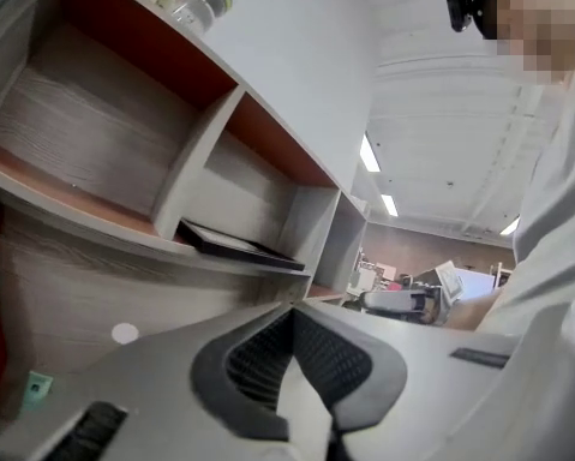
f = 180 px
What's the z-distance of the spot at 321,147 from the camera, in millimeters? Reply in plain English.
Seen from the camera, the spot at 321,147 lies at a depth of 545 millimeters.
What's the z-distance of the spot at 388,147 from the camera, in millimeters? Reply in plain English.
Seen from the camera, the spot at 388,147 lies at a depth of 2467 millimeters.
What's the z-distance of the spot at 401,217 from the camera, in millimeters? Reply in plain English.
Seen from the camera, the spot at 401,217 lies at a depth of 4702 millimeters.
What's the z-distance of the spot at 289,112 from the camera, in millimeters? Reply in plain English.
Seen from the camera, the spot at 289,112 lies at a depth of 414 millimeters.
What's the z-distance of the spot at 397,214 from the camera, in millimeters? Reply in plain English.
Seen from the camera, the spot at 397,214 lies at a depth of 4762 millimeters.
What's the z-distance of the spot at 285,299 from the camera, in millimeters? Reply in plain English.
Seen from the camera, the spot at 285,299 lies at a depth of 414 millimeters.
